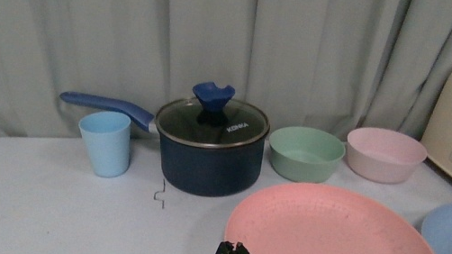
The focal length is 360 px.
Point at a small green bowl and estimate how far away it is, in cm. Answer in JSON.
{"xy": [306, 154], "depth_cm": 61.9}
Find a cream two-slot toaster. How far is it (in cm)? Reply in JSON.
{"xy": [450, 139], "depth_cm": 56.7}
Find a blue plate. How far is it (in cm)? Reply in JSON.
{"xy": [450, 227], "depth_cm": 46.3}
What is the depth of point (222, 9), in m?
0.52
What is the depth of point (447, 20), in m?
0.53
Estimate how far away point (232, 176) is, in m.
0.51
